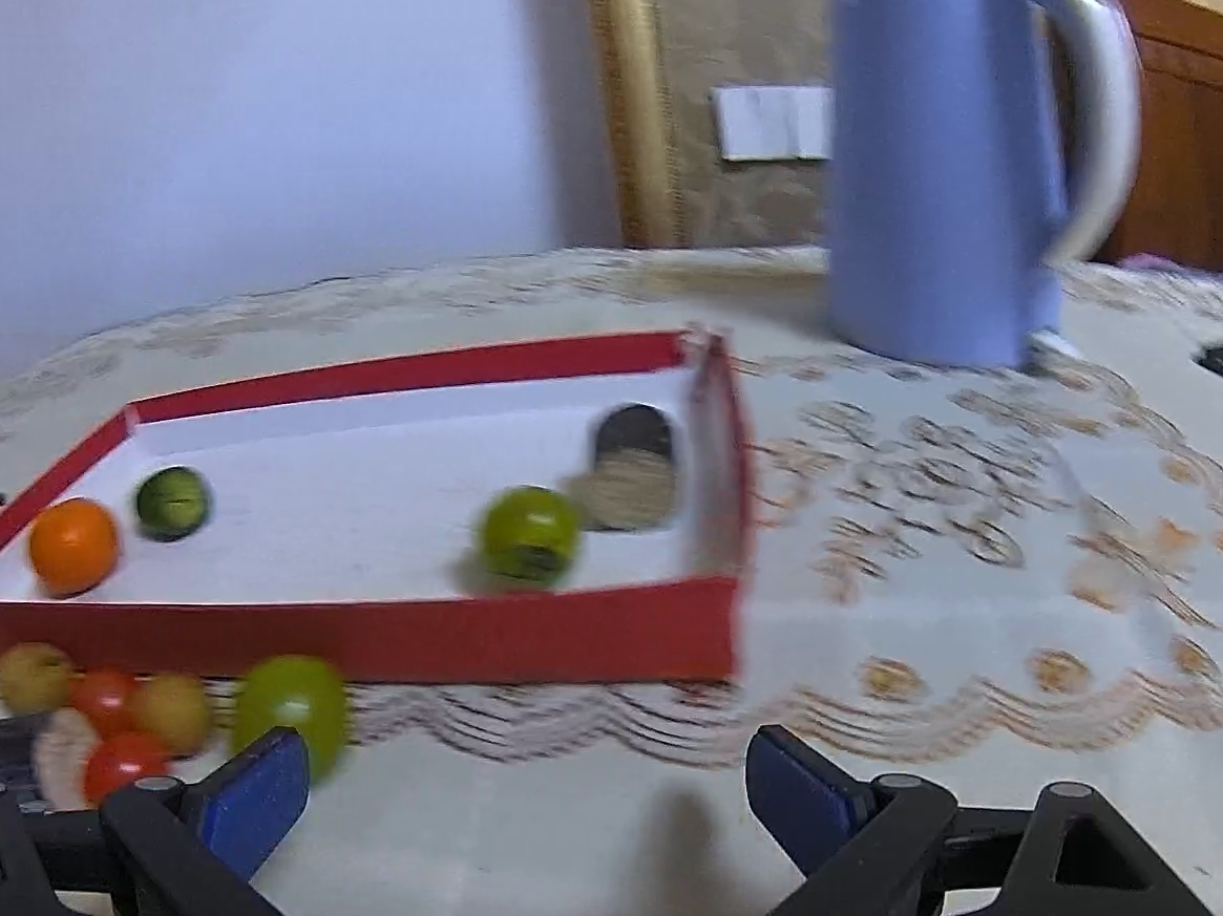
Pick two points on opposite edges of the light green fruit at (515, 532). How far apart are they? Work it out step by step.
Actual size ≈ 3.1 cm
Edges: (478, 523), (579, 549)
Size in pixels = √((579 - 478)² + (549 - 523)²) = 104 px
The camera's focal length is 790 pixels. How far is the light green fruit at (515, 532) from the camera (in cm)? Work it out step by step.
Distance = focal length × actual size / size in pixels = 790 × 3.1 / 104 = 23.5 cm
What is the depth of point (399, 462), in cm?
34.5
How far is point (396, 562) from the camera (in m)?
0.280
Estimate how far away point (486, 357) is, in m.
0.361
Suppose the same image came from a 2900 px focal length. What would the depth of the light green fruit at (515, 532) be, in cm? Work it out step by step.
Distance = focal length × actual size / size in pixels = 2900 × 3.1 / 104 = 86.4 cm
